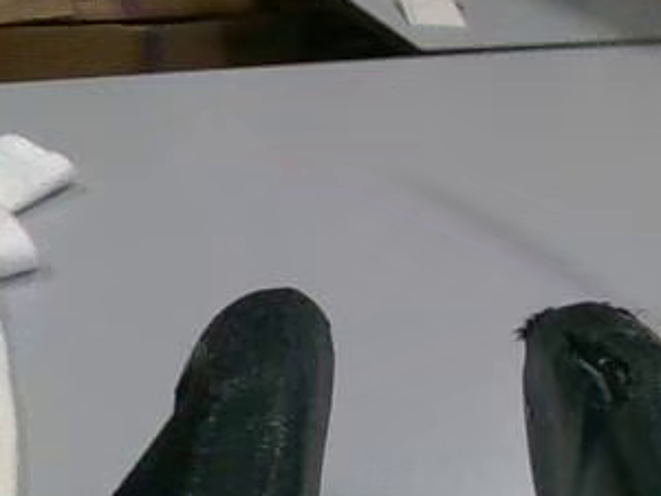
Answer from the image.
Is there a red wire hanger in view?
No
Tell me which of the spot at (399, 29) and the spot at (659, 276) sits nearer to the lens.
spot at (659, 276)
Report the depth value at the table @ (395, 186). Report lengths in cm.
50.8
